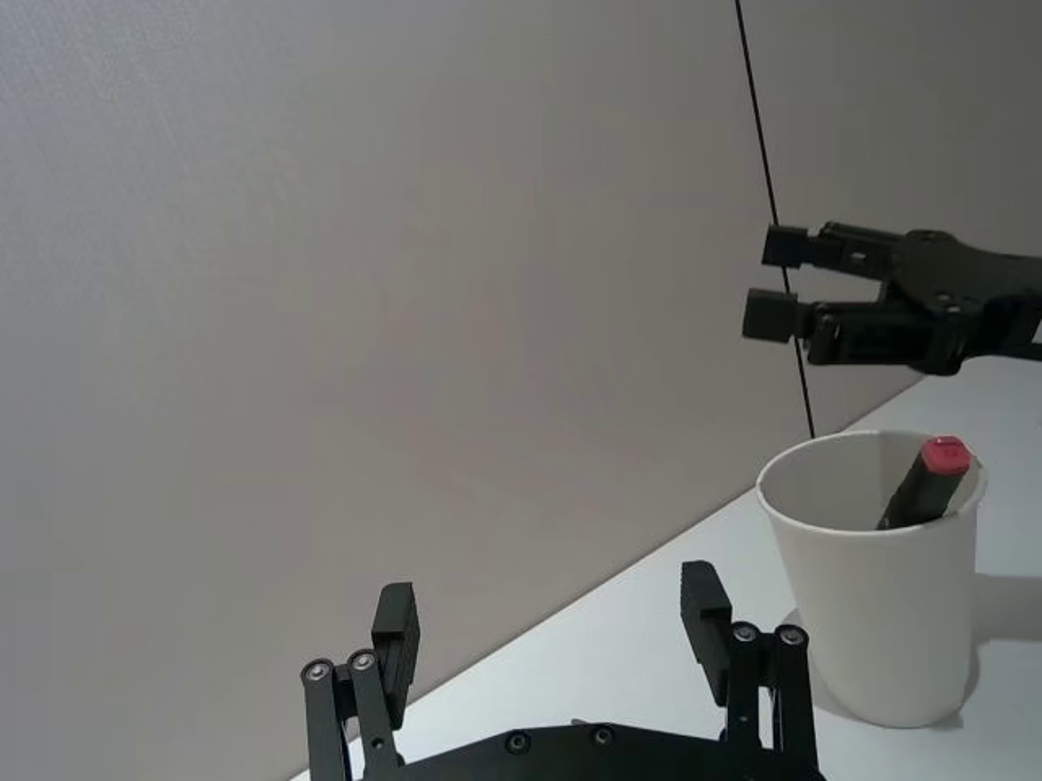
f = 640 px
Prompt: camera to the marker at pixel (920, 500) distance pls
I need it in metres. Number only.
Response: 0.230

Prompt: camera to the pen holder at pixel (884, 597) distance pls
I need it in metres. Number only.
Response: 0.251

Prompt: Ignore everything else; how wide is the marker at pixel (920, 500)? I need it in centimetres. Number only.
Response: 1.6

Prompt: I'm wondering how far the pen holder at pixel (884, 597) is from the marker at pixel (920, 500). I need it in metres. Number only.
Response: 0.047

